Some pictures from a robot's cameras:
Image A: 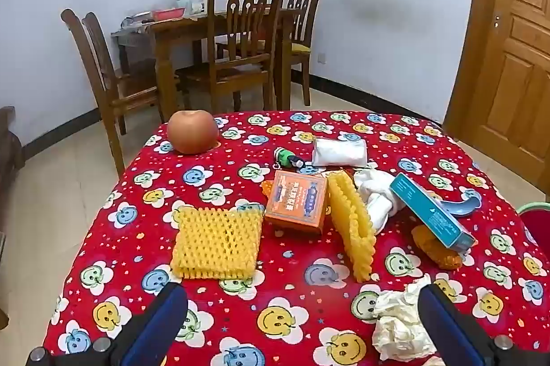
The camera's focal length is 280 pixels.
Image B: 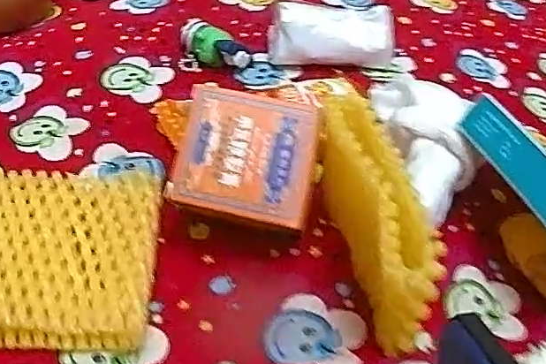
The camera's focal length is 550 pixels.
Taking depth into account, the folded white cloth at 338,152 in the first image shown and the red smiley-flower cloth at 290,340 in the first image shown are 0.232 meters apart.
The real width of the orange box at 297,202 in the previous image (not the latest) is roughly 0.048 meters.
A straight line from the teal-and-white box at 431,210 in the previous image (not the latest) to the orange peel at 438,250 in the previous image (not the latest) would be 0.039 meters long.
